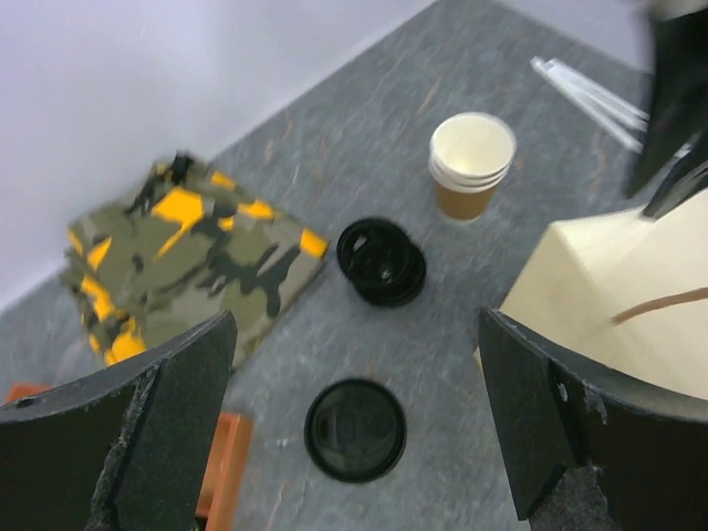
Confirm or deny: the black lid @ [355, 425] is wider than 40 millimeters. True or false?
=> true
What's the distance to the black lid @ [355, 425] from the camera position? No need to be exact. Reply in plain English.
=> The camera sees the black lid @ [355, 425] at a depth of 365 millimeters.
